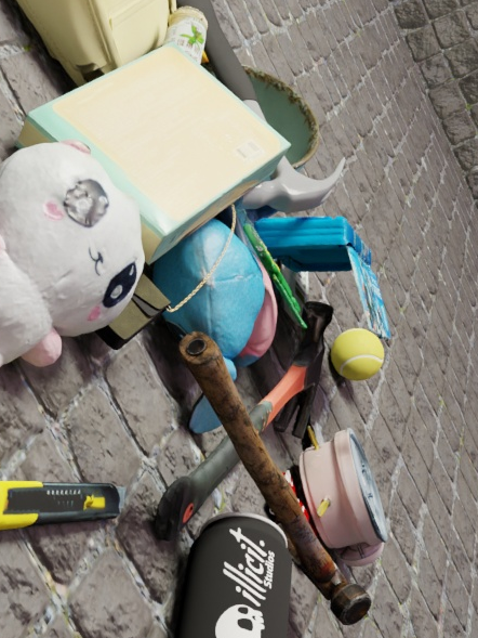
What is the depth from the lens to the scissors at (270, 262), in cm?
90.1
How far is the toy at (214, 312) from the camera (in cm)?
89.8
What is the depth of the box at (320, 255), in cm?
103.4
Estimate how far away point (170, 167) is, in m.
0.784
